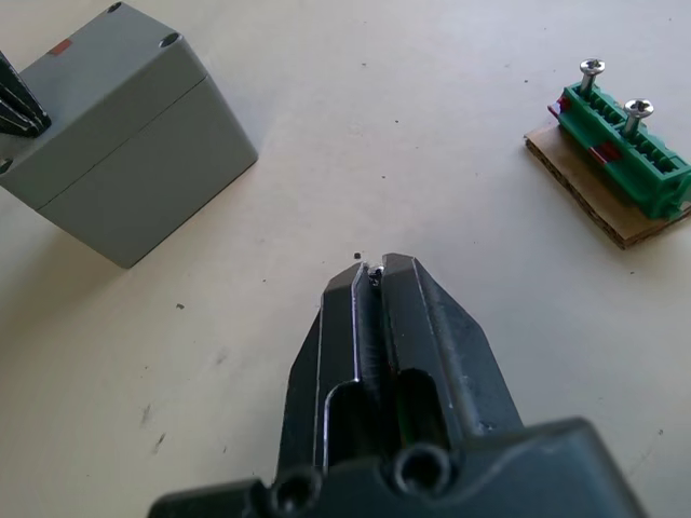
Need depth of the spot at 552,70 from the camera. approx. 16.9 centimetres
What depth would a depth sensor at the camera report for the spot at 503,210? approx. 13.7 centimetres
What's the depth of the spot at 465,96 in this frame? approx. 17.2 centimetres
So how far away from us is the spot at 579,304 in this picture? approx. 11.4 centimetres
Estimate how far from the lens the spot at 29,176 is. approx. 13.0 centimetres
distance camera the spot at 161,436 approx. 13.3 centimetres
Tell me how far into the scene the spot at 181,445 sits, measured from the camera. approx. 13.0 centimetres
